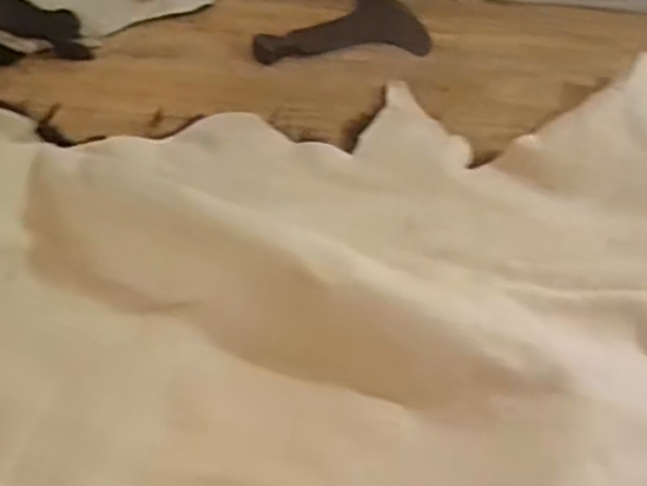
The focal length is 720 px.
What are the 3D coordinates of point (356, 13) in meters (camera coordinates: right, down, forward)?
(0.031, -0.215, 0.658)

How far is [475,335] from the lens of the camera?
38.3 cm

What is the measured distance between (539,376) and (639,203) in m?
0.171

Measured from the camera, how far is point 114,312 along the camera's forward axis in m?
0.418

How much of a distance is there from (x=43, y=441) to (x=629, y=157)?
40.5 centimetres

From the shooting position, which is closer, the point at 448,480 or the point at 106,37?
the point at 448,480

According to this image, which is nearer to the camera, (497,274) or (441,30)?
(497,274)

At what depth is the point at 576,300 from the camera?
430mm

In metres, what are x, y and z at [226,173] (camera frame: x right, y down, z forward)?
(-0.065, -0.047, 0.483)

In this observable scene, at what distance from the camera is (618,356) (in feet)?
1.309

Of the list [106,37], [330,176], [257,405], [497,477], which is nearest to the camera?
[497,477]

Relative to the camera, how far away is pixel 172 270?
1.394 ft

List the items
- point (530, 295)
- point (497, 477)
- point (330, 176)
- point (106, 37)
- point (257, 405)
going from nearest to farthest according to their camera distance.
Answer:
point (497, 477) → point (257, 405) → point (530, 295) → point (330, 176) → point (106, 37)

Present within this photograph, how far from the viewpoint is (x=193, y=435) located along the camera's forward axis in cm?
37.8

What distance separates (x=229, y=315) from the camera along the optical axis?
0.410 meters

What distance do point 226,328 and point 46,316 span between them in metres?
0.105

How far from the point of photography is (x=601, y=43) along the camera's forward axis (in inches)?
25.39

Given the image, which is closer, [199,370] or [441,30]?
[199,370]

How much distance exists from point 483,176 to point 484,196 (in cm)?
2.1

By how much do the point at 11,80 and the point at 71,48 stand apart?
5.6 centimetres

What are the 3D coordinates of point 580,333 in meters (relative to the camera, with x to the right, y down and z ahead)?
(0.144, 0.050, 0.410)

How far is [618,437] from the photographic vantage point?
0.368 meters

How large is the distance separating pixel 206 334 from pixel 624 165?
11.88 inches
